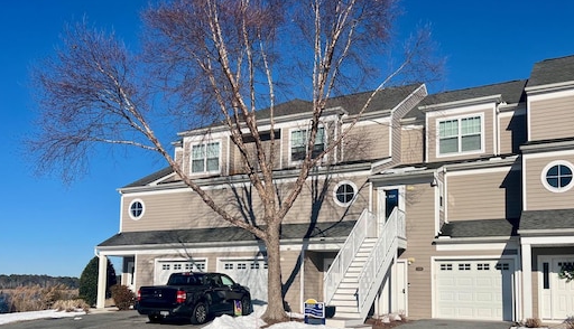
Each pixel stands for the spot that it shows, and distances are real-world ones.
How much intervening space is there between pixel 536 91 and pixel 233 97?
1059 cm

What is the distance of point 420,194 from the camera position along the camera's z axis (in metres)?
21.4

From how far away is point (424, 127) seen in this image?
24928mm

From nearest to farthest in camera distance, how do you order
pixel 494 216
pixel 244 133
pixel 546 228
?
pixel 546 228 → pixel 494 216 → pixel 244 133

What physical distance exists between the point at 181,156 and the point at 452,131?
44.6ft

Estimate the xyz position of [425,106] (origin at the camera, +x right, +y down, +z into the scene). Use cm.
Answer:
(543, -226, 2418)

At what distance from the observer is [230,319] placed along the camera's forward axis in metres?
16.5

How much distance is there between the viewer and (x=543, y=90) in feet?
69.9

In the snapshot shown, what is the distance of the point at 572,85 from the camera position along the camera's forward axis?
68.2 feet

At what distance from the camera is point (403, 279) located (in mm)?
21185

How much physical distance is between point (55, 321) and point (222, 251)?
681 cm

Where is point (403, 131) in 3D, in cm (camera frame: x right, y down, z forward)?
(482, -137, 2559)

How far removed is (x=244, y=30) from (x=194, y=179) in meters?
10.9

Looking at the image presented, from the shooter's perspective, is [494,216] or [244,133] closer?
[494,216]

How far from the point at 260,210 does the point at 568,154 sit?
1175cm

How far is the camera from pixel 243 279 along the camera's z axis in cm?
2408

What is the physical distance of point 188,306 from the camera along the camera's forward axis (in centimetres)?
1769

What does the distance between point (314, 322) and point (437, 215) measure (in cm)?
696

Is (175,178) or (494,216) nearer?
(494,216)

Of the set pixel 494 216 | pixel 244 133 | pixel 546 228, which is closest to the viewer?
pixel 546 228

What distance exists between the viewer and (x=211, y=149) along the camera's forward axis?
28484 mm

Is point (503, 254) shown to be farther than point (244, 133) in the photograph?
No

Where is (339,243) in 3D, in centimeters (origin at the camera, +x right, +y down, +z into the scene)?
(180, 273, 2123)
